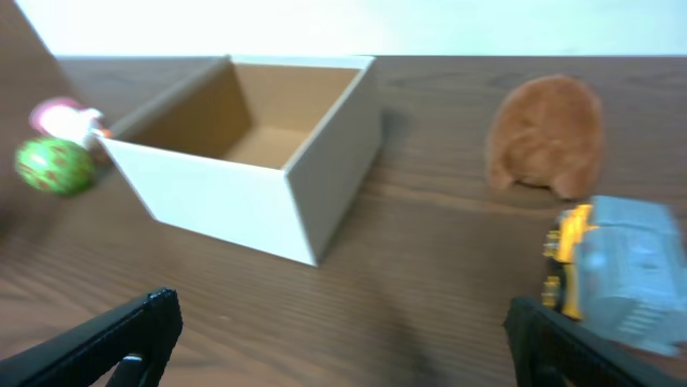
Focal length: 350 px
For the green ball to get to the toy truck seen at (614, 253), it must be dragged across the image to the right.
With the toy truck as reference, camera depth of the green ball: farther.
For the green ball versus the toy truck in the camera frame, the vertical direction is up.
